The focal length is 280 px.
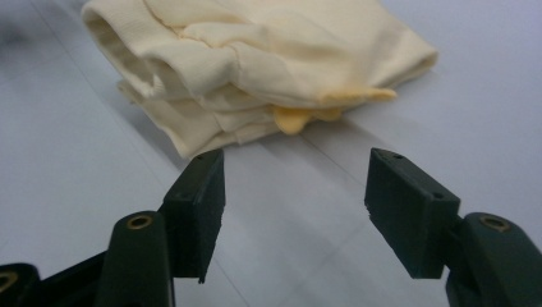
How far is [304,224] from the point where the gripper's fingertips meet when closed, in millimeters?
58

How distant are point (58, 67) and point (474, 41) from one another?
37.3 centimetres

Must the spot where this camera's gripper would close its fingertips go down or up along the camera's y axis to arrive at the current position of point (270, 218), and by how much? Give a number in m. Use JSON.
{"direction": "down", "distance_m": 0.029}

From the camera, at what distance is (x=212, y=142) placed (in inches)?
7.24

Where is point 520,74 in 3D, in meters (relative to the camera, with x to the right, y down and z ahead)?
(0.185, -0.058, 0.203)

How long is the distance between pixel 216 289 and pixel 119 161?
0.114m

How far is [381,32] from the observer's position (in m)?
0.194

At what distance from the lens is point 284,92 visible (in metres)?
0.160

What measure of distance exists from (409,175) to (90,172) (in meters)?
0.202

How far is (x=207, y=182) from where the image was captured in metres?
0.080

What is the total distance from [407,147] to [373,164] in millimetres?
100

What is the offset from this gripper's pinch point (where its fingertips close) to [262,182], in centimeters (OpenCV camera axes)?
(-1.3, 0.9, 6.1)

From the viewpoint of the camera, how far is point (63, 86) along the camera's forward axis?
24.7 centimetres

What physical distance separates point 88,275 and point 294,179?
0.125m

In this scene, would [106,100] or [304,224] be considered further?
[106,100]

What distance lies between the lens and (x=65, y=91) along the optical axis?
24.3 centimetres

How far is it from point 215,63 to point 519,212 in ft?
0.604

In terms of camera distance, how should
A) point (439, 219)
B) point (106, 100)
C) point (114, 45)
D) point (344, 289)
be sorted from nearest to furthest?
point (439, 219) < point (344, 289) < point (114, 45) < point (106, 100)

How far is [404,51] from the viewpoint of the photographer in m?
0.196

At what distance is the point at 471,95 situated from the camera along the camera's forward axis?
19.8 centimetres

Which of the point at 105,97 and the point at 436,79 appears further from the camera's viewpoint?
the point at 105,97

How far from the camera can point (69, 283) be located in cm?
6.0

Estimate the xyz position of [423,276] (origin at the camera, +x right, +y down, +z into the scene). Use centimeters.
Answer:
(4.1, 3.3, 7.3)

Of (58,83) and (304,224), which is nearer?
(304,224)

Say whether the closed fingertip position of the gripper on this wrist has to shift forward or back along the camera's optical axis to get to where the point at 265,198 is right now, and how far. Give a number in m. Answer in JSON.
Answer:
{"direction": "forward", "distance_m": 0.055}

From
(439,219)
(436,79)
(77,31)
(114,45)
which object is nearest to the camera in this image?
(439,219)

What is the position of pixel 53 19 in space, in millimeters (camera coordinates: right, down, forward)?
(-243, -151, 309)
